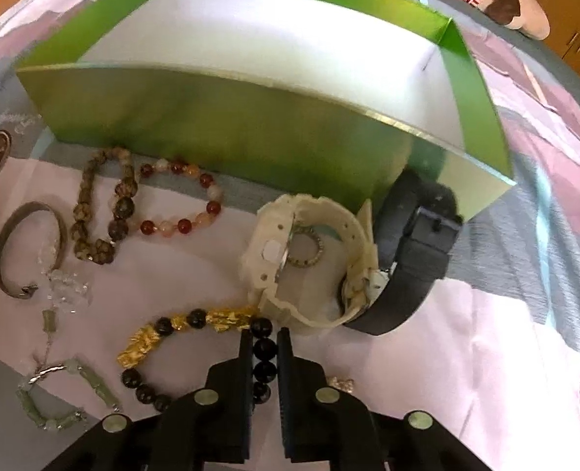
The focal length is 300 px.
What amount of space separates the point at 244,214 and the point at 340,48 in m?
0.199

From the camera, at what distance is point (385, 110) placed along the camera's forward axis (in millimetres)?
213

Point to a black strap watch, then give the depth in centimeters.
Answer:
[413, 257], 10.1 centimeters

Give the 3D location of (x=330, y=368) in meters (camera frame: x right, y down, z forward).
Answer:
(0.020, 0.064, 0.134)

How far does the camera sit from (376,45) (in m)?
0.244

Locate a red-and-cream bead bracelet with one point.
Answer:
(183, 198)

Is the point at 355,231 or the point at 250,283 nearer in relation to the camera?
the point at 250,283

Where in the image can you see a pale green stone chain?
(60, 399)

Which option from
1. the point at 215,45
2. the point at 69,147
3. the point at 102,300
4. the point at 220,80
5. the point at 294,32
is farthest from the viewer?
the point at 294,32

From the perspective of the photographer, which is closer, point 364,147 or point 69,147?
point 364,147

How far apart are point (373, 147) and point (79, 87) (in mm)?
148

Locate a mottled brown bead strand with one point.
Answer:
(95, 213)

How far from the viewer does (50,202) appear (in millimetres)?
143

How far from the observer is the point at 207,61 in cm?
20.7

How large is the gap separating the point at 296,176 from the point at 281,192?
1.7cm

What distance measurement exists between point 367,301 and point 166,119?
12.6cm

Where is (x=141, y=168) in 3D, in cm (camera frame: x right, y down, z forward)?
(-8.6, -4.1, 16.0)

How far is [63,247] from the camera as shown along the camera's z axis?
0.135 m

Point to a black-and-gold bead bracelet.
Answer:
(193, 325)

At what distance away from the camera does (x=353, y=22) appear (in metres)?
0.229

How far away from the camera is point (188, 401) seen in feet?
0.223

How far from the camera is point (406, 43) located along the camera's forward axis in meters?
0.233

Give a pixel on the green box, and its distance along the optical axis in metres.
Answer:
(222,110), 0.122 metres
